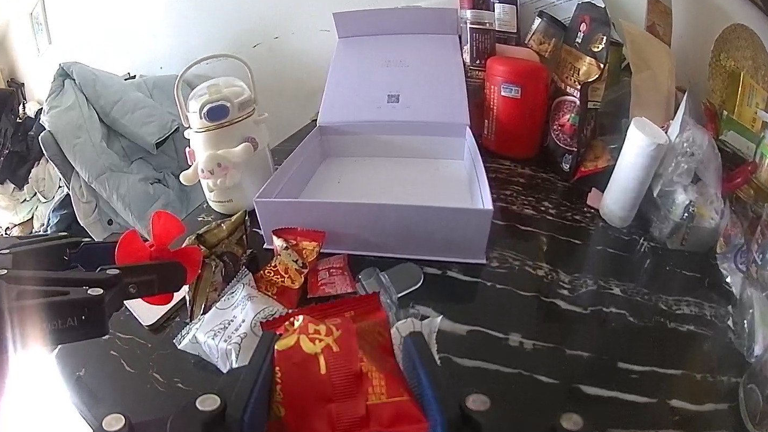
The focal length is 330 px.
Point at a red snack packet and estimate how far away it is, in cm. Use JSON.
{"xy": [330, 278], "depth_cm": 27.0}
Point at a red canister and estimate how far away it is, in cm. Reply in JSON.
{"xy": [514, 84], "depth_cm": 37.7}
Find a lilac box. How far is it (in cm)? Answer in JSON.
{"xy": [390, 176], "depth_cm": 43.2}
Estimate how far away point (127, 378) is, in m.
0.231
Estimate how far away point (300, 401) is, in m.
0.094
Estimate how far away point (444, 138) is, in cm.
43.8
